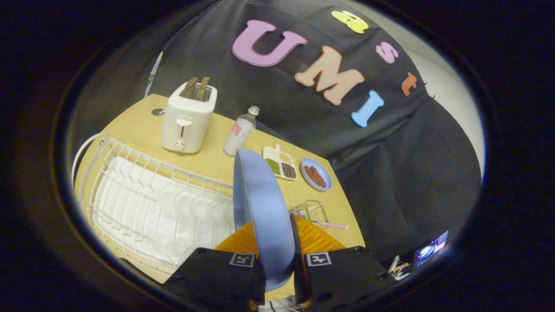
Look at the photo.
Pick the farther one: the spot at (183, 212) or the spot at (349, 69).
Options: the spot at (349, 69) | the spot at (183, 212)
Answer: the spot at (349, 69)
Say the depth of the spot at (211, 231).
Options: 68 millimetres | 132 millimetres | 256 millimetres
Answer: 256 millimetres
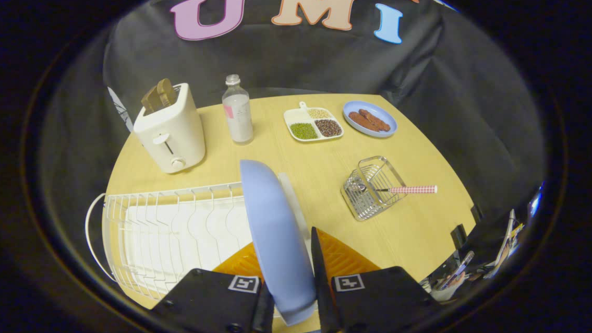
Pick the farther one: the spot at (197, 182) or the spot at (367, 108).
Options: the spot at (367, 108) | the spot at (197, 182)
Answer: the spot at (367, 108)
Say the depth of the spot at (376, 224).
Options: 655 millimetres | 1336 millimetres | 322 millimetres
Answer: 322 millimetres
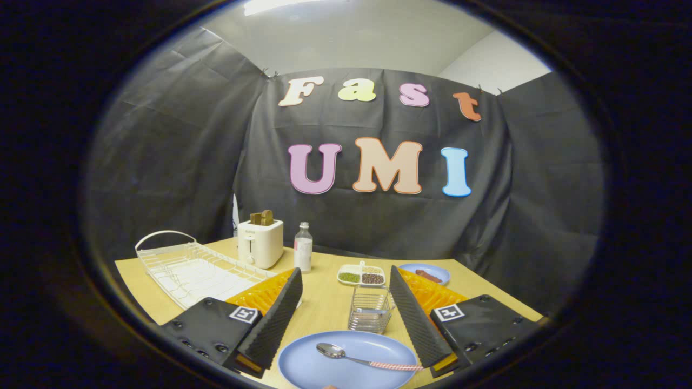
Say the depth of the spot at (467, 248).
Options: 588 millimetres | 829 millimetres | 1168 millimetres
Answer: 829 millimetres
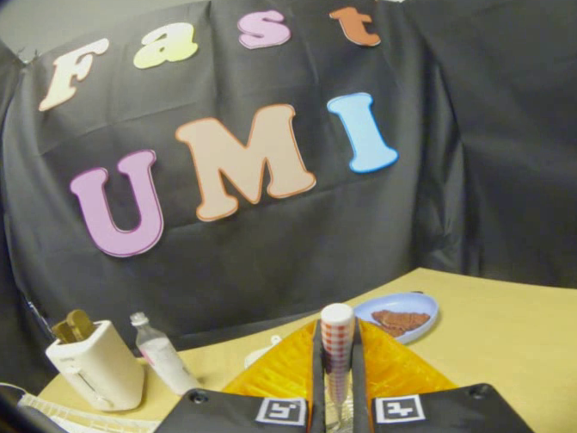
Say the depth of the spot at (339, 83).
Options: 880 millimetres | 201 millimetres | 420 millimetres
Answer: 880 millimetres
